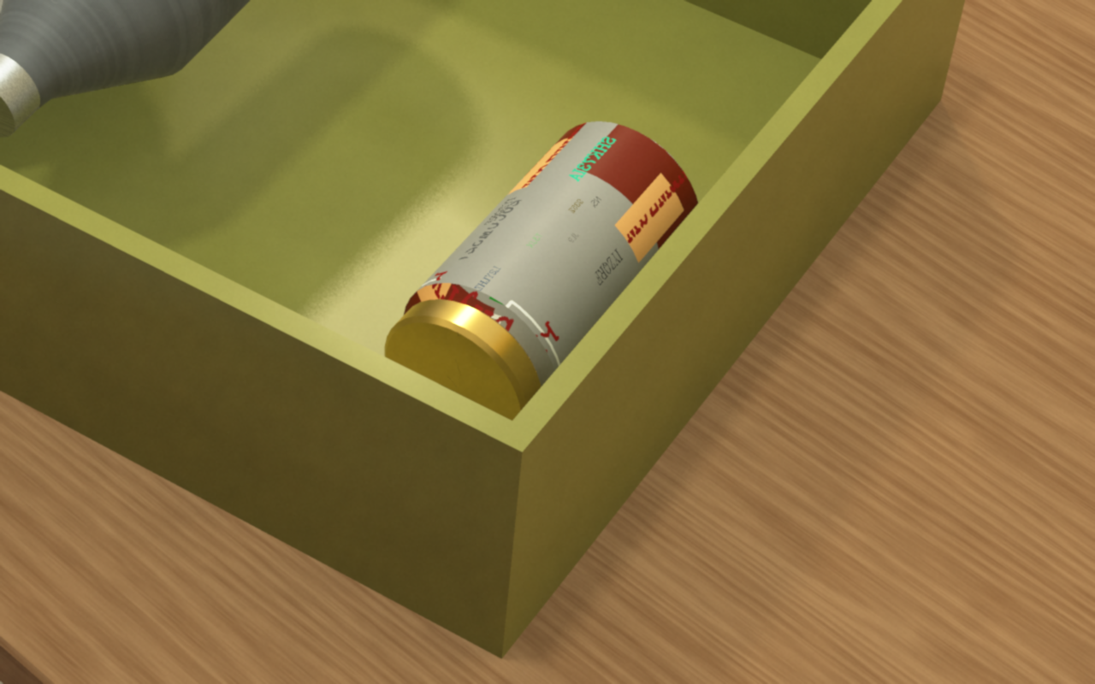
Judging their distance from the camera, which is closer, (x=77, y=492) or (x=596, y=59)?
(x=77, y=492)

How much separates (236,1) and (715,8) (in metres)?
0.29

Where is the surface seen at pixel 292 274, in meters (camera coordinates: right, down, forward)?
(-0.110, -0.029, 1.105)

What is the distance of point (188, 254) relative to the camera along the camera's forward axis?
110.9 centimetres

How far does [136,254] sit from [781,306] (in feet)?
1.02

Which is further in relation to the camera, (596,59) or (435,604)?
(596,59)

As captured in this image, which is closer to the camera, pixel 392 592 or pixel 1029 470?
pixel 392 592

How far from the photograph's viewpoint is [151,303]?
3.129 ft

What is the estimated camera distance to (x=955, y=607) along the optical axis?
1.01m

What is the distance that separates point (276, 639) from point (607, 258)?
20.4 cm

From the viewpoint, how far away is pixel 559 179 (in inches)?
41.45

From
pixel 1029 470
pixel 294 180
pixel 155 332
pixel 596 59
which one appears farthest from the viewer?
pixel 596 59

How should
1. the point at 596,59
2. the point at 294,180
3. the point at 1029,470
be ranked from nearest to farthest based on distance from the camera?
the point at 1029,470 < the point at 294,180 < the point at 596,59

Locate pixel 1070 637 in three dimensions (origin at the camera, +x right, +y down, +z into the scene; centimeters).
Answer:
(20.5, 11.6, 100.2)

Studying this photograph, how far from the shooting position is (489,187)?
1.15 metres

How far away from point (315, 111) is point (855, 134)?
0.25 meters

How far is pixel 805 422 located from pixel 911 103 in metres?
0.19

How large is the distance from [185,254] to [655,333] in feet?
0.80

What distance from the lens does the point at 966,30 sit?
1261mm

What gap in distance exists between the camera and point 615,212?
1046 mm

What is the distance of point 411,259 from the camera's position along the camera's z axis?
3.665 feet

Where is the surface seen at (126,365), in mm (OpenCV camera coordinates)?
(-163, 9, 989)

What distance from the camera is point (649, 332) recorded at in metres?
0.96
